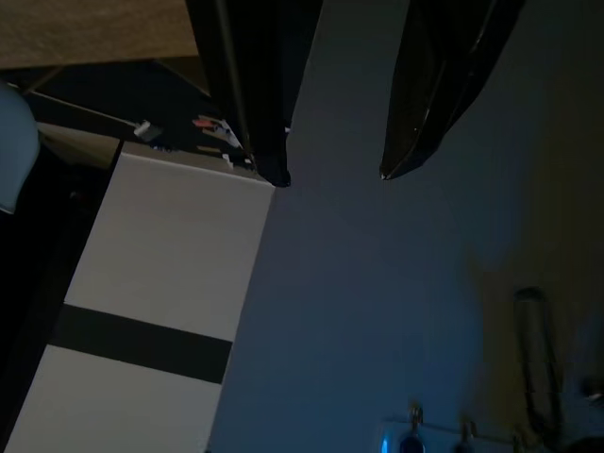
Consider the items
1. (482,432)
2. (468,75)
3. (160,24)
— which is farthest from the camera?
(482,432)

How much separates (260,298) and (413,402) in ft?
0.572

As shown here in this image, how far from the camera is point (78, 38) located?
324 mm

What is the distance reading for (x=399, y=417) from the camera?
0.350 m

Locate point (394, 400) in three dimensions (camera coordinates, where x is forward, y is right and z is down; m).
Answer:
(0.353, 0.086, 0.159)

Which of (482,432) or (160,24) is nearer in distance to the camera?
(160,24)

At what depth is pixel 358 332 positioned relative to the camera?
0.366 meters

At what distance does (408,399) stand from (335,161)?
24.6 centimetres

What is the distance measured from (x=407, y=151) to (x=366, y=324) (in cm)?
30.1

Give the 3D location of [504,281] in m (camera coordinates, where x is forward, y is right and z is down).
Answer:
(0.386, 0.207, 0.051)

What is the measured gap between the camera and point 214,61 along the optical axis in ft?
0.222

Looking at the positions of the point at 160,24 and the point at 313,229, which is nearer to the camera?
the point at 160,24

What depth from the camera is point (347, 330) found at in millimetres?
365

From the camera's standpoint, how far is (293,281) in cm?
37.1

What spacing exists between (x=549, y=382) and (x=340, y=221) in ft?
0.829

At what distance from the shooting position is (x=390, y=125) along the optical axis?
0.102 metres

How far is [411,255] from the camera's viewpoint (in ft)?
1.268

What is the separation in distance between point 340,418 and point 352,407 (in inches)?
0.60

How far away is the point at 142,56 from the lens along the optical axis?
332 mm

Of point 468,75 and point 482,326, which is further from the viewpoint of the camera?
point 482,326

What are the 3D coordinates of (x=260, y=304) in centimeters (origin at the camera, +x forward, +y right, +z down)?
(36.4, -4.1, 7.0)

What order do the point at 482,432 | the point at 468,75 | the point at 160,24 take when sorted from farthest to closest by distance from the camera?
the point at 482,432 → the point at 160,24 → the point at 468,75
